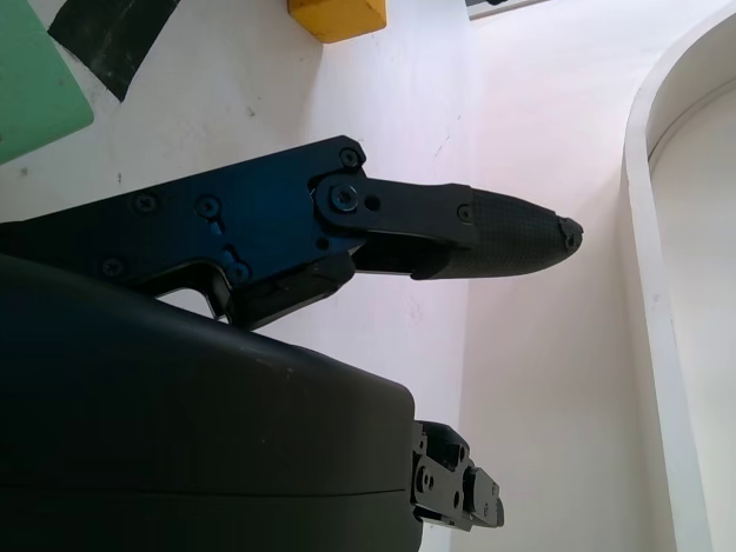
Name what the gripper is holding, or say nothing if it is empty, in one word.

Nothing

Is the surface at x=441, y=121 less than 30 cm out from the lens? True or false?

False.

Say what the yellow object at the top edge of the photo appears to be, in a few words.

A yellow block

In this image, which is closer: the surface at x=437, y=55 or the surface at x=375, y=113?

The surface at x=375, y=113 is the nearer one.

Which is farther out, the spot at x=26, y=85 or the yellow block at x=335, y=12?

The more distant is the yellow block.

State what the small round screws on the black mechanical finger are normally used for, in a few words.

Fastening parts together

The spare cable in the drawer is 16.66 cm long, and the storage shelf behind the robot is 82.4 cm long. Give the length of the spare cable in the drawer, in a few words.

16.66 cm

